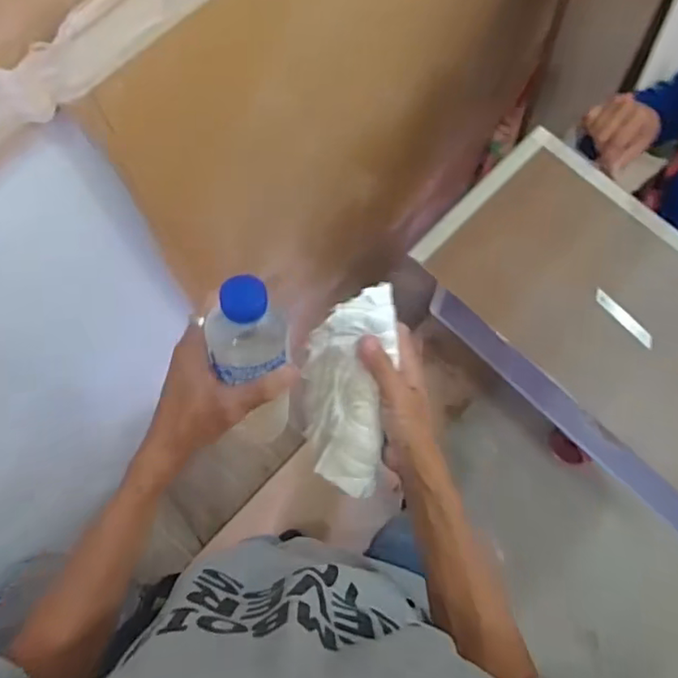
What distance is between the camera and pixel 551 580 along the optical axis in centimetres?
153.1

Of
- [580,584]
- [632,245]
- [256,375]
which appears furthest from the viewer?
[580,584]

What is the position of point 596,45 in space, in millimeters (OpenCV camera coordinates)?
(458, -522, 1069)

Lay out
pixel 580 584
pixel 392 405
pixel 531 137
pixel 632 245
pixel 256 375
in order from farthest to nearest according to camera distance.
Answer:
pixel 580 584 > pixel 531 137 > pixel 632 245 > pixel 392 405 > pixel 256 375

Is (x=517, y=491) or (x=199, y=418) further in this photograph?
(x=517, y=491)

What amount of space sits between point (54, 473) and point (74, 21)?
790 mm

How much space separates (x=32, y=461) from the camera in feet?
3.101

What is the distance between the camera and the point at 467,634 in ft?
1.664

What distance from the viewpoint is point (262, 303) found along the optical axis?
0.408 metres

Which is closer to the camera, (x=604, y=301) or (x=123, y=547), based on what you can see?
(x=123, y=547)

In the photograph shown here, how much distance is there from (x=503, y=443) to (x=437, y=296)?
1.871 ft

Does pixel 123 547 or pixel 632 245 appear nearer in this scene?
pixel 123 547

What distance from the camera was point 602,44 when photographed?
3.557ft

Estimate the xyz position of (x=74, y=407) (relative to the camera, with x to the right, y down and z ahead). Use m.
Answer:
(-0.431, 0.111, 0.977)

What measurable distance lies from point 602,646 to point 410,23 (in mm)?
1482

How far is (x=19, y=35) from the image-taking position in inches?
14.31

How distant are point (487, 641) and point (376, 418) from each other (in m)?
0.206

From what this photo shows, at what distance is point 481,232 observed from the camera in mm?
909

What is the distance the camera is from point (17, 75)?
0.372 meters

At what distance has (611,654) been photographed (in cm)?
149.2

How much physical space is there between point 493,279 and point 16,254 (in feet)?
2.289

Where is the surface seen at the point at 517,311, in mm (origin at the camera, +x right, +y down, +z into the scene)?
(278, -42, 933)

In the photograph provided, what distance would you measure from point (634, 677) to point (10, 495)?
1.483m
